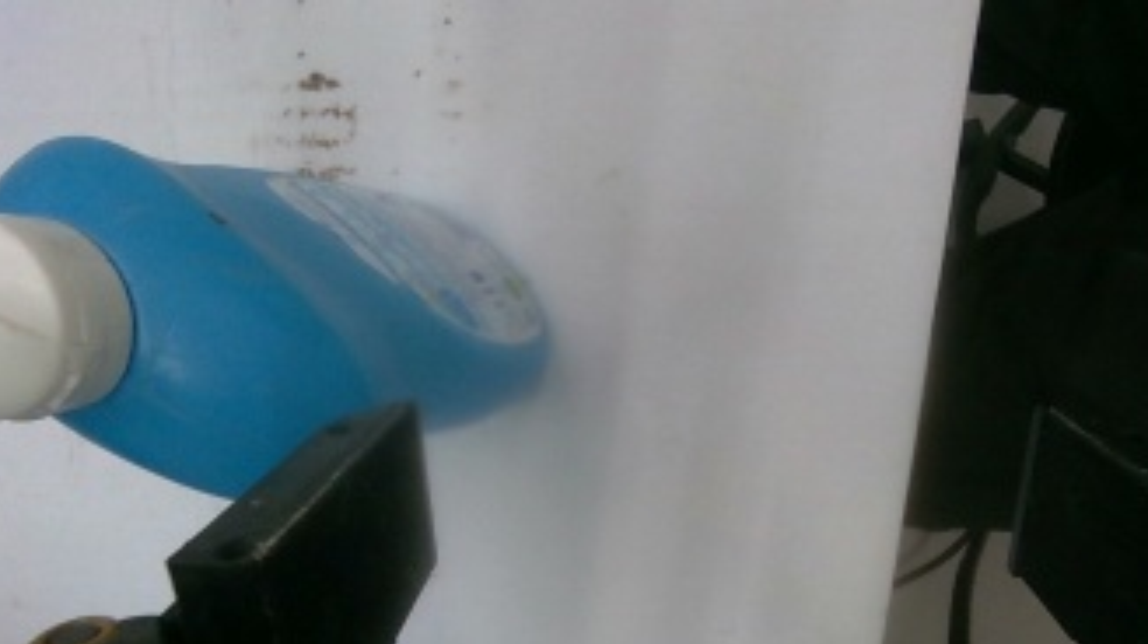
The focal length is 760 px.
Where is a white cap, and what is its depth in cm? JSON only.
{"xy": [15, 292], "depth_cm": 11.2}
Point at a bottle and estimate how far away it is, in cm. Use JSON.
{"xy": [197, 306], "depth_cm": 13.2}
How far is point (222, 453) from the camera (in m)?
0.139
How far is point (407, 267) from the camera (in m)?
0.202
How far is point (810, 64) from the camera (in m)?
0.265
